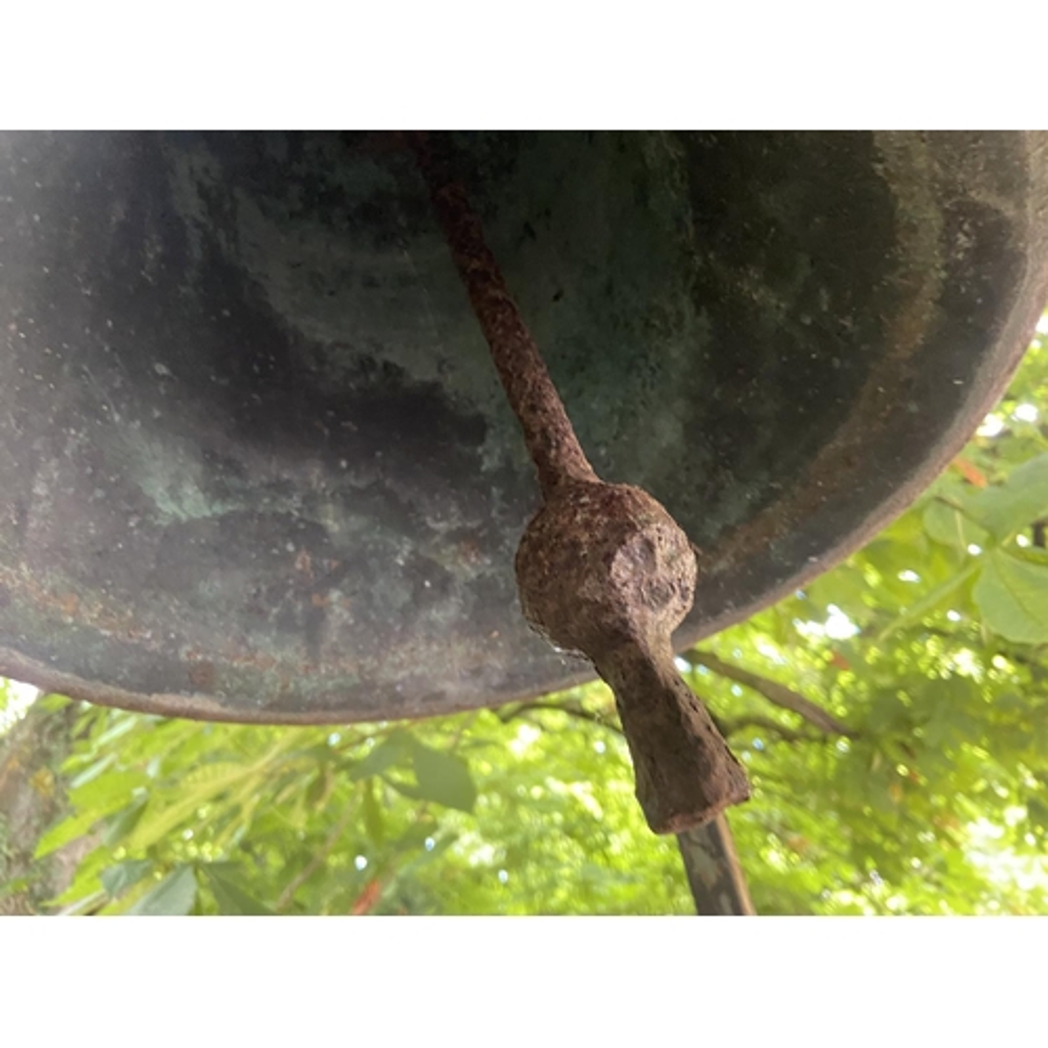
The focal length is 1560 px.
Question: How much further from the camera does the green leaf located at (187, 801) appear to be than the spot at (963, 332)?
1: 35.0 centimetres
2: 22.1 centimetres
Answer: 1: 35.0 centimetres

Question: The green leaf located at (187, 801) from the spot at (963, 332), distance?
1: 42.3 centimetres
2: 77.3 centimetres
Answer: 2: 77.3 centimetres

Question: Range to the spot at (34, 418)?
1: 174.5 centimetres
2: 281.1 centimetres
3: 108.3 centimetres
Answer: 3: 108.3 centimetres

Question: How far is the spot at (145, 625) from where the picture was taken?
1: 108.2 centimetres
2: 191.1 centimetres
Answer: 1: 108.2 centimetres

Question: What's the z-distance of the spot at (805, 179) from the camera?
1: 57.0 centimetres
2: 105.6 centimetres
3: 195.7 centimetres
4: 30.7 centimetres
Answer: 2: 105.6 centimetres

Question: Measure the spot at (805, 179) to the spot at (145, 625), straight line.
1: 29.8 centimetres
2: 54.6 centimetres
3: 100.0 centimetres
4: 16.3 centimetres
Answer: 2: 54.6 centimetres

